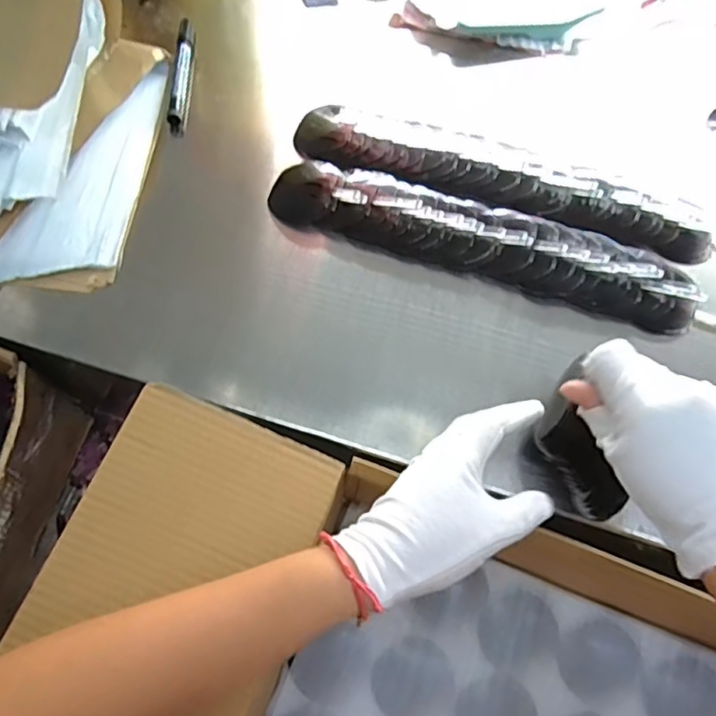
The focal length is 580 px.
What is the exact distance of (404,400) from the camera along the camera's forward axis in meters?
0.437

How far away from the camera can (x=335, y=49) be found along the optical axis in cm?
64.0

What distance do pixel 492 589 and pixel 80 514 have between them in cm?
32.8

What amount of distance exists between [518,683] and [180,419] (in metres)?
0.339

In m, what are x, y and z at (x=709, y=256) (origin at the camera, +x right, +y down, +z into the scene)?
(0.288, -0.083, 0.497)

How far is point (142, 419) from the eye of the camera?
0.373m

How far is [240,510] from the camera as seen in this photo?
0.370 m

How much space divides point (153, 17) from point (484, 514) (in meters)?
0.590

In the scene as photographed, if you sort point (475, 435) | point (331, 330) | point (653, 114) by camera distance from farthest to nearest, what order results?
point (653, 114), point (331, 330), point (475, 435)

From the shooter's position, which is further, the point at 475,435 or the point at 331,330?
the point at 331,330

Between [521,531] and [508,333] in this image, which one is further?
[508,333]

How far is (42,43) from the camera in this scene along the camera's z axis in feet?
1.545

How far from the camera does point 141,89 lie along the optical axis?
53.2 cm

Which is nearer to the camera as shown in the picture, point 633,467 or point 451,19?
point 633,467

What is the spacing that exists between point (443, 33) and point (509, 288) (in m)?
0.305

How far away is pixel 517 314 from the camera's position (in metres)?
0.470

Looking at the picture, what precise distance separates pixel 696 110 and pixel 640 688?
523 mm

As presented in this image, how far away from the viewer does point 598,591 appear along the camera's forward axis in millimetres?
488

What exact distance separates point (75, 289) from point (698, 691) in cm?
58.2

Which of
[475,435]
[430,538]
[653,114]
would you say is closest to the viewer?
[430,538]

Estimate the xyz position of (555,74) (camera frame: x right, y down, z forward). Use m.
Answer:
(0.197, -0.285, 0.602)

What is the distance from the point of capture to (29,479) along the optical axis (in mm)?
471

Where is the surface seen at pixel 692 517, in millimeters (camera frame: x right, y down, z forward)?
(165, 80, 297)
